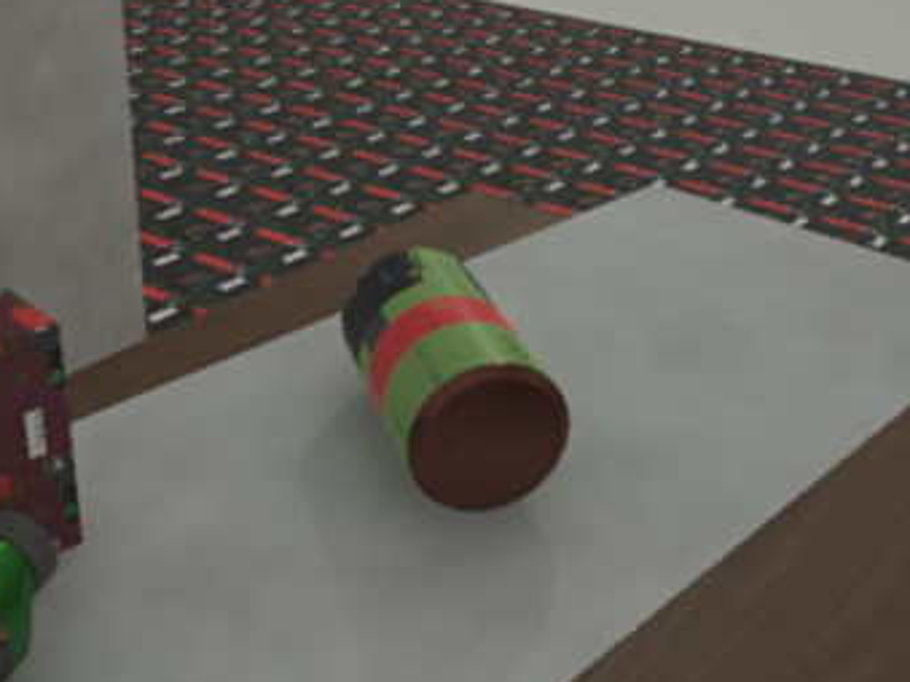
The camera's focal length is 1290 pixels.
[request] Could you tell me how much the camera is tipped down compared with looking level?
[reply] about 27°
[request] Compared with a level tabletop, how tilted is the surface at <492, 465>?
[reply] about 90°
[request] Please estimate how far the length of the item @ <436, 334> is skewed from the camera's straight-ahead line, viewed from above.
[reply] about 18°
